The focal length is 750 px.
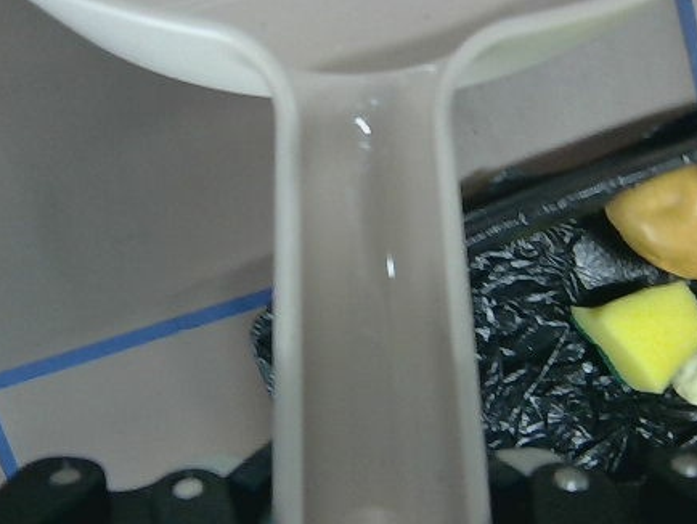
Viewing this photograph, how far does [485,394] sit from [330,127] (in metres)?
0.33

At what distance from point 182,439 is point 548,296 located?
0.23 meters

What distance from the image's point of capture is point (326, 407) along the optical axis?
0.13 meters

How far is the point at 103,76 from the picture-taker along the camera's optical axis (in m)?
0.42

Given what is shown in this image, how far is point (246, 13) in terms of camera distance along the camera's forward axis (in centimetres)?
20.0

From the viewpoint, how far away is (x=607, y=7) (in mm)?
135

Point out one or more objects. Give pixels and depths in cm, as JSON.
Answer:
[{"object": "roll", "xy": [696, 217], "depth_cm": 41.2}]

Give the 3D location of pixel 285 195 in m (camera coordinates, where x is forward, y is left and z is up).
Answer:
(0.128, 0.011, 0.011)

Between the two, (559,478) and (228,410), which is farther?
(228,410)

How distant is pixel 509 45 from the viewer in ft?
0.45

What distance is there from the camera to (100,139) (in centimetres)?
42.5

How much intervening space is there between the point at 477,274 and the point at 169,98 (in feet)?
0.67

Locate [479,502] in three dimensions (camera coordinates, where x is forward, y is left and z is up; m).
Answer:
(0.114, -0.019, -0.036)

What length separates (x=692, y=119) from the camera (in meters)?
0.45

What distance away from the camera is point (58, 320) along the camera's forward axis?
44.0 cm

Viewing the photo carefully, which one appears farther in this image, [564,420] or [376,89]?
[564,420]

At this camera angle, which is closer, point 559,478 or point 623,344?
point 559,478

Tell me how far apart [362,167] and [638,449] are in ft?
1.24
